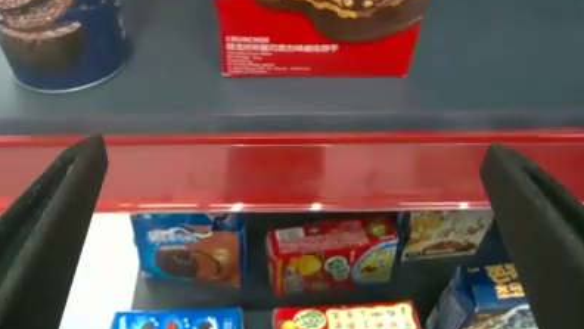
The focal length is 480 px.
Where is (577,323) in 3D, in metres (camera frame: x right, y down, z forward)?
(0.053, 0.030, 0.092)

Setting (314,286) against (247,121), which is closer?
(247,121)

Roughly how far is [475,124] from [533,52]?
7.0 centimetres

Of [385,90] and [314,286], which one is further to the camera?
[314,286]

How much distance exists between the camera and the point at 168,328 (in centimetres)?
49.1

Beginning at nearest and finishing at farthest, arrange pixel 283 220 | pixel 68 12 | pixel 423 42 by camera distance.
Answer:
pixel 68 12 → pixel 423 42 → pixel 283 220

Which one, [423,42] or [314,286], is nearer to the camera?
[423,42]

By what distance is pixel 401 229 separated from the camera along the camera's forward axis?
2.037 ft

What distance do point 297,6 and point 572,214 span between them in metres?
0.164

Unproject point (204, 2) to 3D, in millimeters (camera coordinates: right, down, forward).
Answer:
(-57, -105, 312)

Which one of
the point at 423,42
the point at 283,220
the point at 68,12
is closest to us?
the point at 68,12

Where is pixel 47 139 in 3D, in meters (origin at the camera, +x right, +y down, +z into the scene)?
(-0.121, -0.013, 0.231)

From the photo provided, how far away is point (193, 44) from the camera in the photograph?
0.281 metres

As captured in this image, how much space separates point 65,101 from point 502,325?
1.455ft

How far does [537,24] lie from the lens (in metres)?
0.299

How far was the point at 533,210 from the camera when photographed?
0.107 metres

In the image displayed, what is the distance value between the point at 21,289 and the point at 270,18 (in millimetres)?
187

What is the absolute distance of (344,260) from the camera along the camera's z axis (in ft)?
1.924

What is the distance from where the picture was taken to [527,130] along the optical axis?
24.8cm

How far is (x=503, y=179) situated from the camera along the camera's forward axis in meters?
0.120

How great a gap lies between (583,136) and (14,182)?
283 millimetres

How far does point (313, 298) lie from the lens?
61.4 centimetres

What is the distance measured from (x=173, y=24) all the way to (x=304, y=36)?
0.315ft
